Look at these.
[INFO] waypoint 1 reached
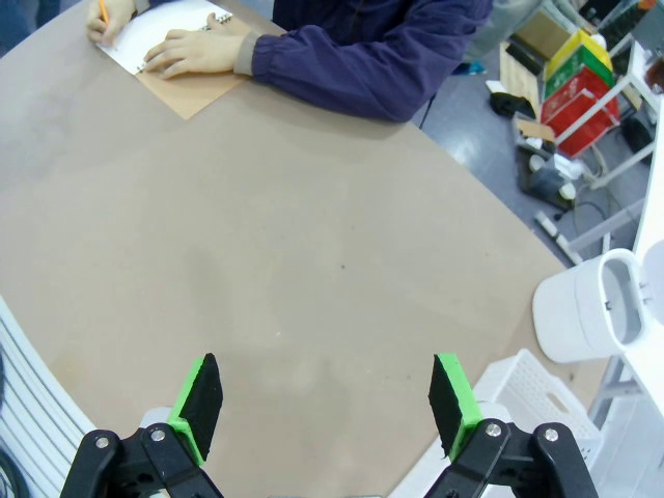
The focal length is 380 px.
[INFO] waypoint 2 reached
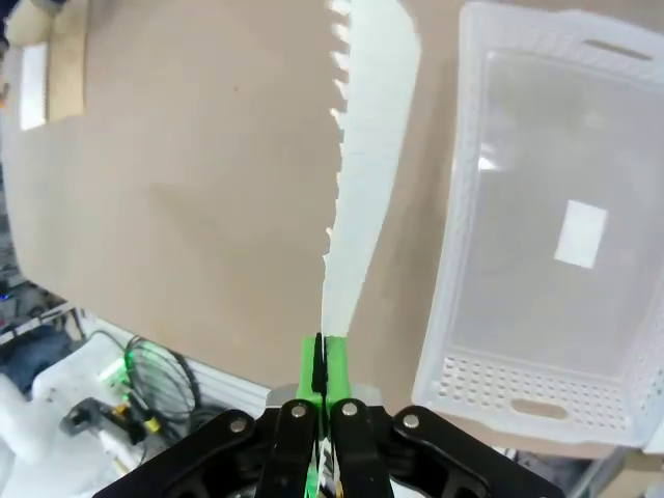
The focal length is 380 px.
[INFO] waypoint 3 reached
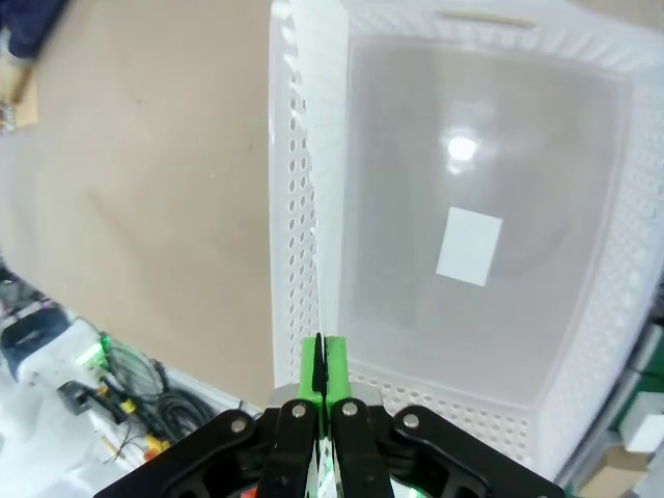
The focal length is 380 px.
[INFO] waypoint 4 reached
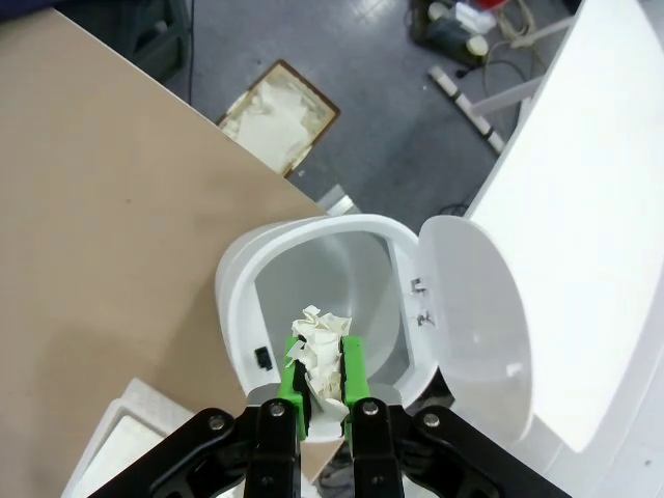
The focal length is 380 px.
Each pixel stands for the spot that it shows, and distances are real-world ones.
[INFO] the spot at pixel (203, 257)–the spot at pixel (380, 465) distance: 26 cm.
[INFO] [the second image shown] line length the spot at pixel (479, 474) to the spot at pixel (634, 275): 28 cm.
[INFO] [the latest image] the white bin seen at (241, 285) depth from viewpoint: 19 cm.
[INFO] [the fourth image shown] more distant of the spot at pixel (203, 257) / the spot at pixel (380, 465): The spot at pixel (203, 257).
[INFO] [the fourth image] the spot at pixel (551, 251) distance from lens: 47 cm.
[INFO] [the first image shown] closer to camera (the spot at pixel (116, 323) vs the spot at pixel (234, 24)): The spot at pixel (116, 323).
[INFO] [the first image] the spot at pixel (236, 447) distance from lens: 36 cm.
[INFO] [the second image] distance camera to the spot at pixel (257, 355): 43 cm.
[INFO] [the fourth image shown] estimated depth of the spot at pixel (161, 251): 29 cm.
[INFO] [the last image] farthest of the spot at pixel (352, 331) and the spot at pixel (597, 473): The spot at pixel (597, 473).
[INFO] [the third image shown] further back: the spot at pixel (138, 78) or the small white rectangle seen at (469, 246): The spot at pixel (138, 78).
